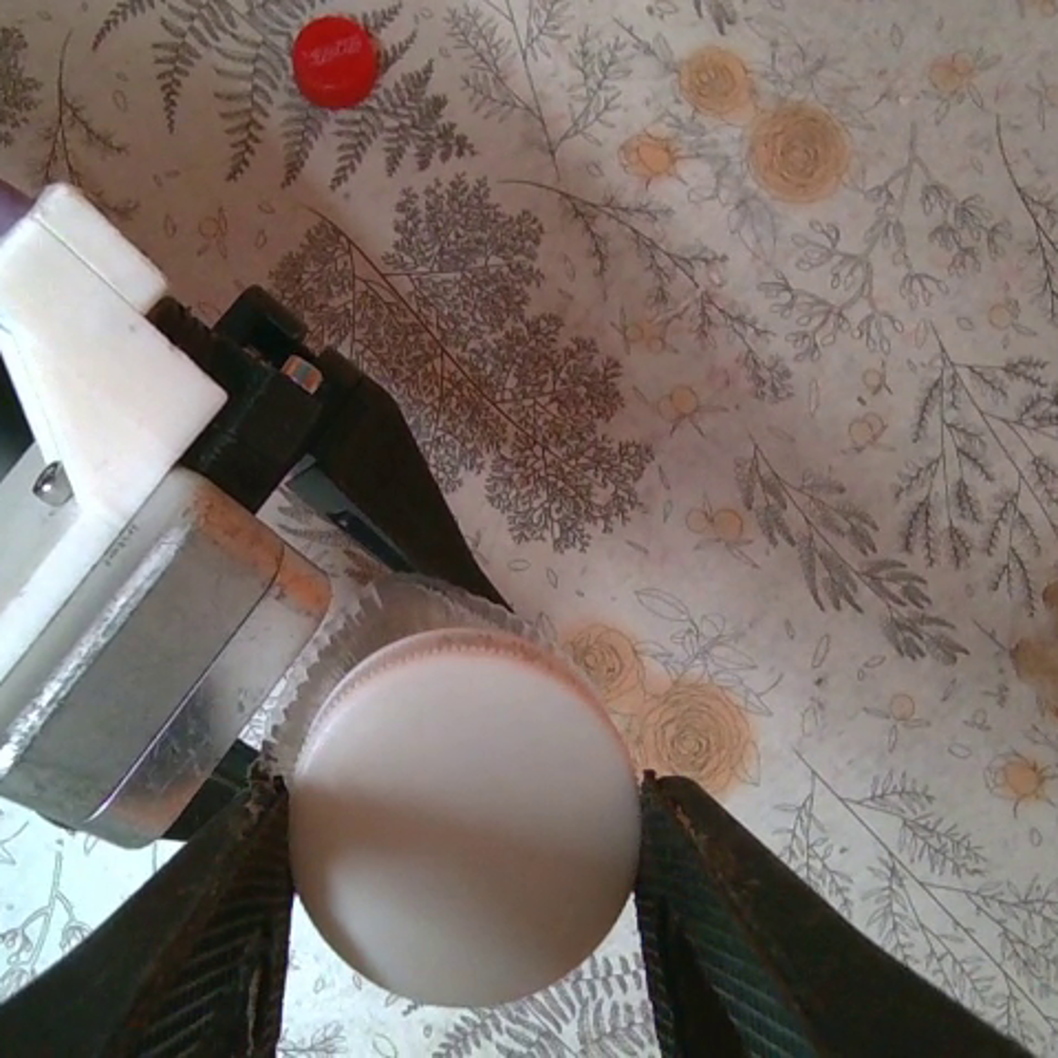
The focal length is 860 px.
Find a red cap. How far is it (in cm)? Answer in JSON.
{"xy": [333, 60], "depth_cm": 30.3}
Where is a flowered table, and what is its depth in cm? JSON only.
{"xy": [884, 331], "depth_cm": 31.3}
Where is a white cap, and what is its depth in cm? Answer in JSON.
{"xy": [461, 794], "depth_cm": 9.0}
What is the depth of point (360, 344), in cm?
30.7
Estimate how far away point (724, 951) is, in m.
0.066
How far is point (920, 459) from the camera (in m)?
0.309
